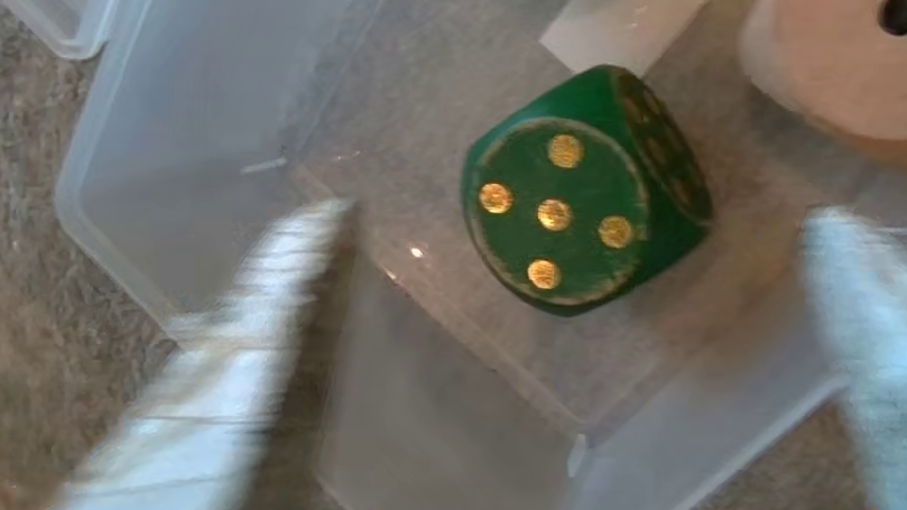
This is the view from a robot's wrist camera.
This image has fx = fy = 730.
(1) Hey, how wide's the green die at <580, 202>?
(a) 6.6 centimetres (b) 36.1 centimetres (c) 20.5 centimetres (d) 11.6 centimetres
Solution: (a)
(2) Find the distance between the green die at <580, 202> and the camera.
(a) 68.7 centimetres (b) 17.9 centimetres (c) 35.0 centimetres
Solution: (b)
